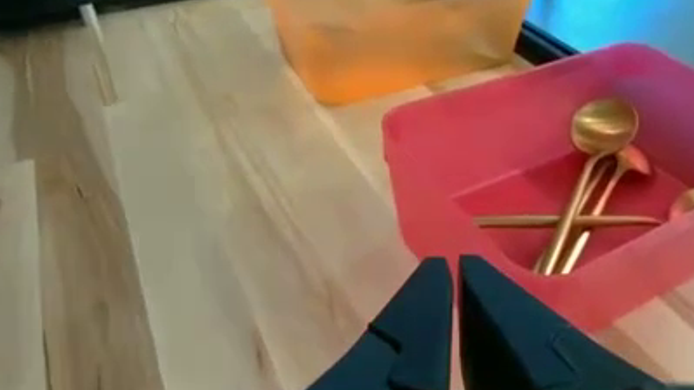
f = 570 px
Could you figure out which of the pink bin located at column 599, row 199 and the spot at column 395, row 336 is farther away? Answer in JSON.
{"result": "pink bin located at column 599, row 199"}

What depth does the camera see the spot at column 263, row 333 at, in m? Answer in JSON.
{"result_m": 0.265}

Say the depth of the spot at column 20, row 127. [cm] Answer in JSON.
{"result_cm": 40.6}

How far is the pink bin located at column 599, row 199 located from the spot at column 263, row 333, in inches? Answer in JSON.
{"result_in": 7.7}

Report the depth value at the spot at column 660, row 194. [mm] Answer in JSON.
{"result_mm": 318}

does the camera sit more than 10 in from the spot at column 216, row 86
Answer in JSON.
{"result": true}

